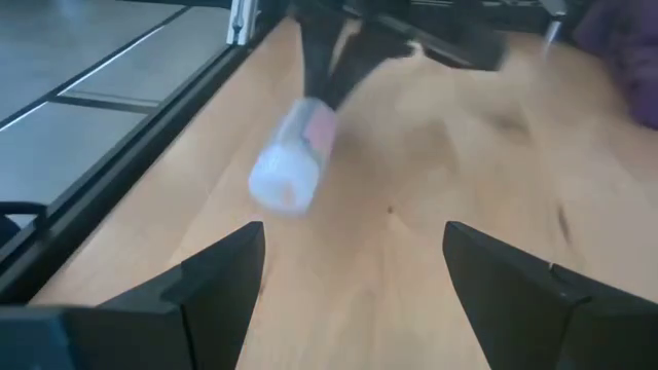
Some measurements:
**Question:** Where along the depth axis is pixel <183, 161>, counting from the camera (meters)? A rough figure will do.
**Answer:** 0.20 m

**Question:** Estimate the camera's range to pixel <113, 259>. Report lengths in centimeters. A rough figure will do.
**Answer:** 15 cm

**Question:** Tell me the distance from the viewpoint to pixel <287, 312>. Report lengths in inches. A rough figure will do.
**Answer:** 5 in

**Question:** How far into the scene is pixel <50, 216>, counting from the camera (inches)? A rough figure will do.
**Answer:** 6 in

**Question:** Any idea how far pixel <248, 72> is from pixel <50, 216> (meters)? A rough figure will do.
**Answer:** 0.18 m

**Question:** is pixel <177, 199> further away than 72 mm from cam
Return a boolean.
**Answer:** true

